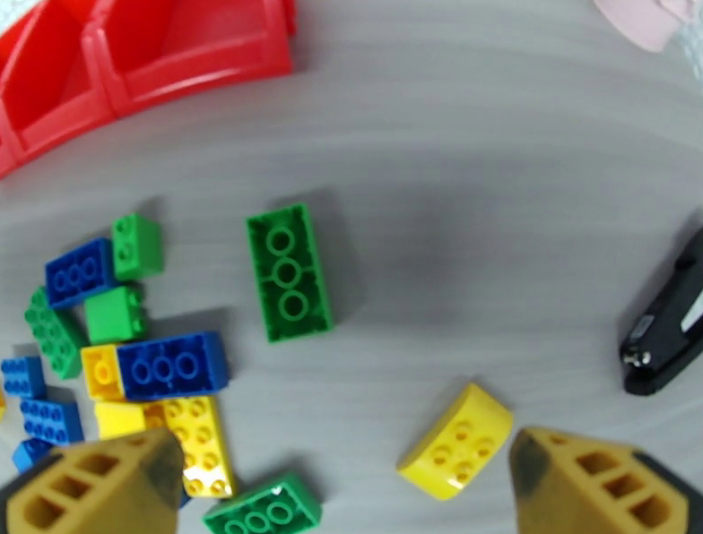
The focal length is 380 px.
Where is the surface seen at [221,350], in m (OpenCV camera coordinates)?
(-0.070, 0.045, 0.191)

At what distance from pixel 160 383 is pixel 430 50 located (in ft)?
0.85

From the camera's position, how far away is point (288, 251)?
0.18 m

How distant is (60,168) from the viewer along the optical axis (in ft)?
0.74

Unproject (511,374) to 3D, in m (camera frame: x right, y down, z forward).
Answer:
(0.086, 0.057, 0.183)

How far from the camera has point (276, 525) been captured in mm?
166

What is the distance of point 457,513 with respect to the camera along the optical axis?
174mm

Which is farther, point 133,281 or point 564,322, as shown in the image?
point 133,281

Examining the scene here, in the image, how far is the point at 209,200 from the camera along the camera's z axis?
20.8cm

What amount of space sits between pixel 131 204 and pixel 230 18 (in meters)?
0.16

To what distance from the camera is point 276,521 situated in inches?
6.30

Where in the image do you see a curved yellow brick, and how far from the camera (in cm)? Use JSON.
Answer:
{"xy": [456, 441], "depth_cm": 16.2}

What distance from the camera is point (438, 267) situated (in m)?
0.19

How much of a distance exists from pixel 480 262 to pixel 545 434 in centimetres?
12.1

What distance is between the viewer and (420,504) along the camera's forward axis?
0.18m

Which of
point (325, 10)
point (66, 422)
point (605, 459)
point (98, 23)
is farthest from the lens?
point (325, 10)

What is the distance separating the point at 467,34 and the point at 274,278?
0.21 metres

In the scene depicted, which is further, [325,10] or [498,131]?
[325,10]
